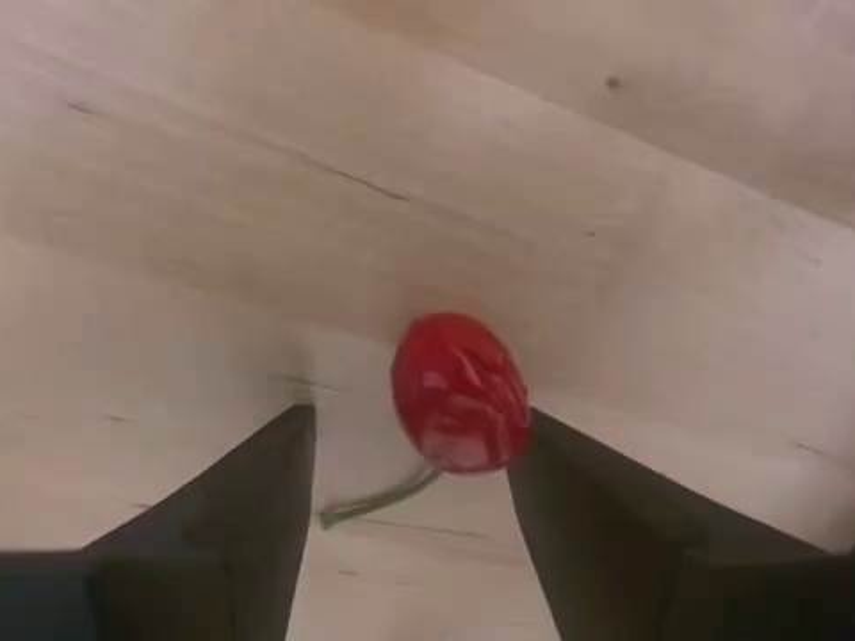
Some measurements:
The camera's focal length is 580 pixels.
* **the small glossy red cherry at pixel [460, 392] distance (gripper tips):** 2 cm
